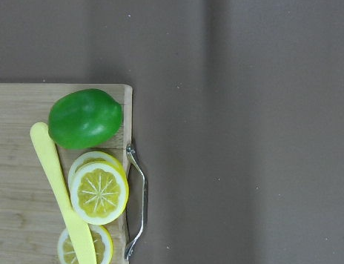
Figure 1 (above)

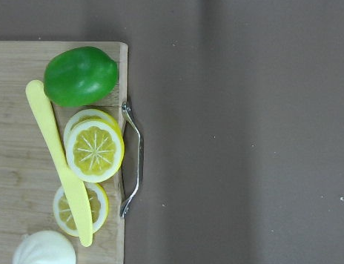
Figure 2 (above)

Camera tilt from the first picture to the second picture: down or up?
down
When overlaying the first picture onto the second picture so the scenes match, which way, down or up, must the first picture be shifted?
up
